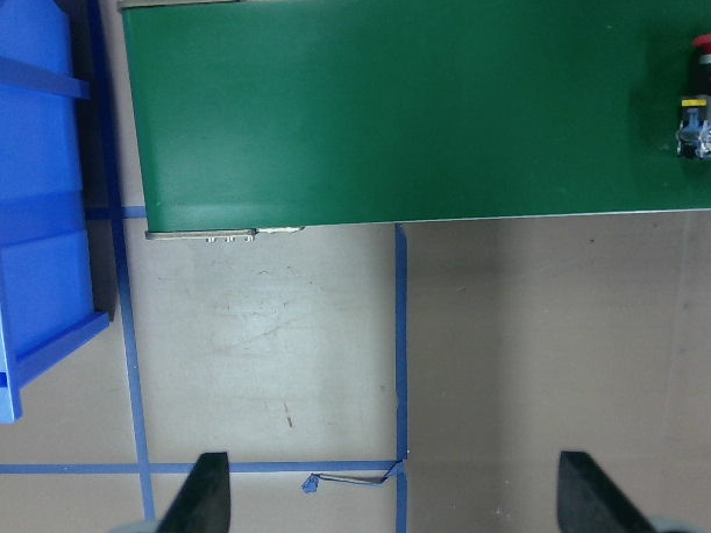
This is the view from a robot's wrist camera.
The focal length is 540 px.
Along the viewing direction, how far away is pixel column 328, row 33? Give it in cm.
36 centimetres.

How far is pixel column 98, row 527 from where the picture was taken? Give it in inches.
About 20 inches.

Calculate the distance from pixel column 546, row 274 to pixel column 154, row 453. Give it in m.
Straight line: 0.39 metres.

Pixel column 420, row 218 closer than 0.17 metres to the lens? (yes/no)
No

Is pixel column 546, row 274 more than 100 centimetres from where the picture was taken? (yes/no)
No

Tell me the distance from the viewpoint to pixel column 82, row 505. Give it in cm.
Estimated at 51 centimetres.

